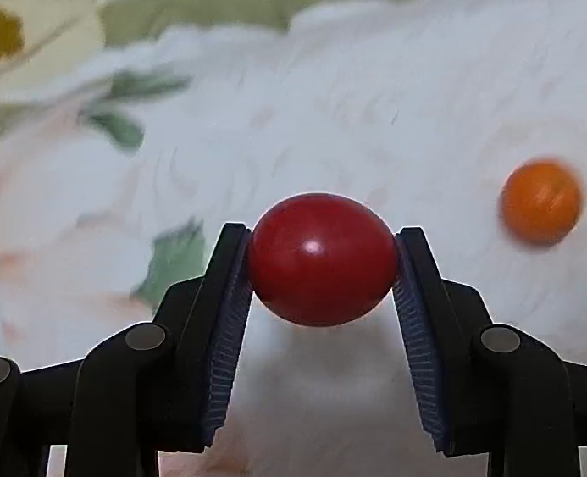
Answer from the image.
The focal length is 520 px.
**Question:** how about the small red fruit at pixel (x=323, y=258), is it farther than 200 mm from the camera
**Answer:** no

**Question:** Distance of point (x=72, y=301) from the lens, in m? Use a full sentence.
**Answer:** The distance between the lens and point (x=72, y=301) is 0.218 m.

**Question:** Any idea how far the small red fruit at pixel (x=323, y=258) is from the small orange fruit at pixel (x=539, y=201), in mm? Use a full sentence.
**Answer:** The small red fruit at pixel (x=323, y=258) and the small orange fruit at pixel (x=539, y=201) are 132 mm apart.

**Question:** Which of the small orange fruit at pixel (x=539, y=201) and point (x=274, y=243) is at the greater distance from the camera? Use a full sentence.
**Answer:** Measured from the camera, the farther of the small orange fruit at pixel (x=539, y=201) and point (x=274, y=243) is the small orange fruit at pixel (x=539, y=201).

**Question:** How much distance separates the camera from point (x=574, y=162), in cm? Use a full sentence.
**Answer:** The estimated depth of point (x=574, y=162) from the camera is 23.0 cm.

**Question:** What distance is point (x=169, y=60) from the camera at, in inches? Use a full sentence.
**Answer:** Seen from the camera, point (x=169, y=60) lies at a depth of 18.5 in.

